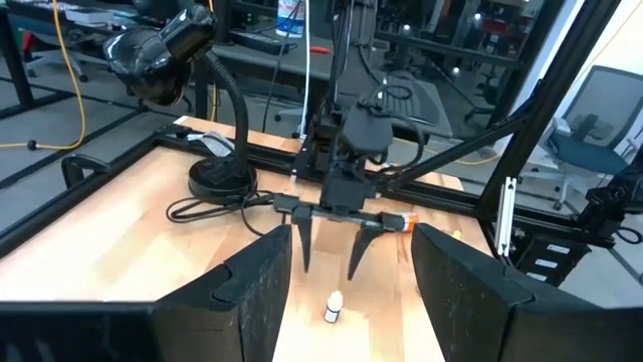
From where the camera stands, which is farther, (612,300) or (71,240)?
(612,300)

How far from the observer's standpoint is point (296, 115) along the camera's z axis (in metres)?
2.991

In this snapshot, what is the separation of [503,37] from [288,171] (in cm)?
363.4

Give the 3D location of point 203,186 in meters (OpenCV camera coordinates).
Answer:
(-0.213, 0.004, 0.572)

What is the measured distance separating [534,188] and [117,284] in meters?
3.238

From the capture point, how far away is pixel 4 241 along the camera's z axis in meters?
0.414

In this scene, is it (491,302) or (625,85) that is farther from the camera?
(625,85)

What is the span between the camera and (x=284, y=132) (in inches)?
106.85

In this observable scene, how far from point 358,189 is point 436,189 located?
0.387m

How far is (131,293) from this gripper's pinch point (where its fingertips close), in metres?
0.406

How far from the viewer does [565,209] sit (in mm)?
2610

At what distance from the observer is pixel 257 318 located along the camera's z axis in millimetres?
69

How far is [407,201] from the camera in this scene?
0.707 metres

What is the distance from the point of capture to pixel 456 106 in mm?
4020

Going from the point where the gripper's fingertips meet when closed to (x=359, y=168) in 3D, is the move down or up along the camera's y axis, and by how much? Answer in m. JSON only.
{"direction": "up", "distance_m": 0.041}

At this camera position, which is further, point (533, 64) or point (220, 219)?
point (533, 64)

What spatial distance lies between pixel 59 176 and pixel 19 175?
0.605ft

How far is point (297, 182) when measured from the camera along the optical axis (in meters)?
0.690

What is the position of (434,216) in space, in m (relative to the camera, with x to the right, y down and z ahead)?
(0.232, 0.068, 0.685)

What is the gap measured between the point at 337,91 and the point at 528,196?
2.787 meters

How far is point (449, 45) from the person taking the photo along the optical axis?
3.490 m

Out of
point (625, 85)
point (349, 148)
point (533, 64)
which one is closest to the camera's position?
point (349, 148)

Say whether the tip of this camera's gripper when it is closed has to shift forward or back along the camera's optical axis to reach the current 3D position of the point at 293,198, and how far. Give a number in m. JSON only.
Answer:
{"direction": "forward", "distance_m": 0.335}

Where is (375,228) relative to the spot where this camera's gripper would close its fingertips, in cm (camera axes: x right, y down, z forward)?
(5.9, 4.1, 33.5)

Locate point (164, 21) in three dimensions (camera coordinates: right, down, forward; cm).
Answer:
(-99.1, -100.7, 199.4)

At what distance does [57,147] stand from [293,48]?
1884mm

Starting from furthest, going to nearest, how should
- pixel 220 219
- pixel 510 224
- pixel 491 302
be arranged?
pixel 510 224, pixel 220 219, pixel 491 302
